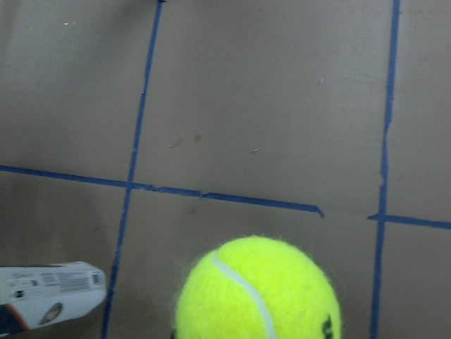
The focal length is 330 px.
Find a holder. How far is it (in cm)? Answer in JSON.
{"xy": [49, 289], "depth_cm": 40.6}
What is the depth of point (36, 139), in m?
0.60
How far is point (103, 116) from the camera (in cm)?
58.2
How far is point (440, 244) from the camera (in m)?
0.44
